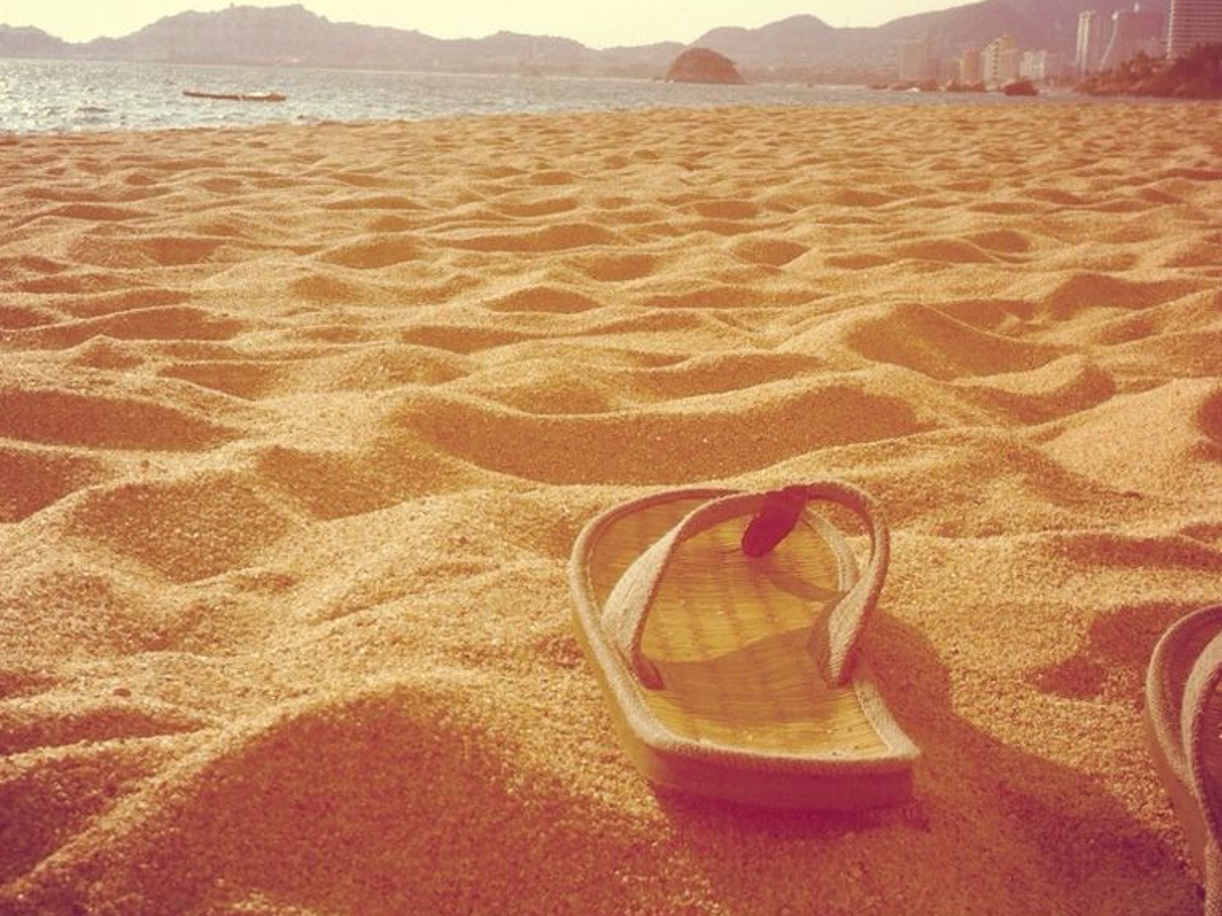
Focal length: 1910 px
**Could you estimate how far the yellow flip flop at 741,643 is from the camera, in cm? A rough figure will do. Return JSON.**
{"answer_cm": 67}

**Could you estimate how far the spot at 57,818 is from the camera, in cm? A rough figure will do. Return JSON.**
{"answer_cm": 56}

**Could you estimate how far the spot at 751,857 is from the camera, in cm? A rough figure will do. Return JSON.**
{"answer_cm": 57}

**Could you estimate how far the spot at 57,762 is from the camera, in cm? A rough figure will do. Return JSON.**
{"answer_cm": 57}

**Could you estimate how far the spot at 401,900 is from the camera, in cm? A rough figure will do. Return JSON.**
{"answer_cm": 55}

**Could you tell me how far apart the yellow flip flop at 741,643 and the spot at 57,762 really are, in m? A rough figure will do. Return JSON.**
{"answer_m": 0.23}

